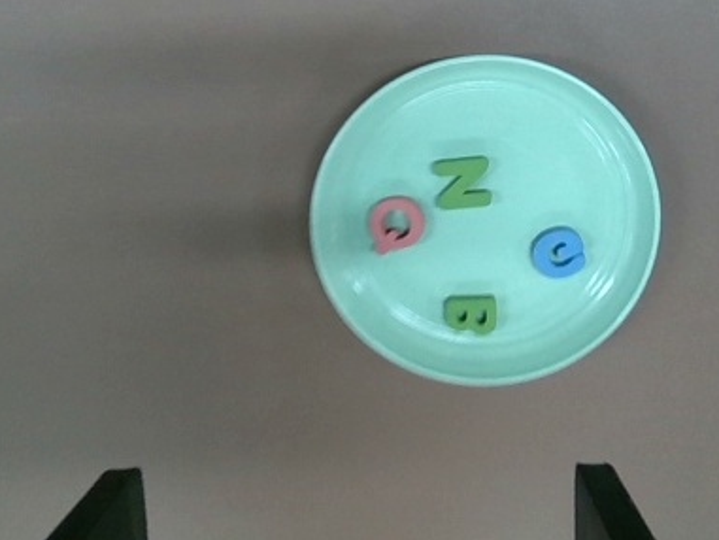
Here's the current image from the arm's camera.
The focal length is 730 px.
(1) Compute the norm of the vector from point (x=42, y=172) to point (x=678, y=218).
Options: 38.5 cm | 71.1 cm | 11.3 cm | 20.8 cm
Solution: 38.5 cm
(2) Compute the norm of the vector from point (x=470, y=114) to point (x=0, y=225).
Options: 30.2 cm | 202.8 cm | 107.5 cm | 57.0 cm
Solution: 30.2 cm
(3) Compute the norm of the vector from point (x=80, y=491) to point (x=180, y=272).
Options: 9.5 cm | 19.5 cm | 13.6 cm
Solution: 19.5 cm
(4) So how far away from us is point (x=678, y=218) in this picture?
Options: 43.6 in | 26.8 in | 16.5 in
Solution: 16.5 in
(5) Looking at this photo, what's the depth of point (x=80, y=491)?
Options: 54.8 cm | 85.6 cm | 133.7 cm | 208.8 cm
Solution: 54.8 cm
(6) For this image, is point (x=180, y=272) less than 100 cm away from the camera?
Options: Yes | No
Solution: Yes
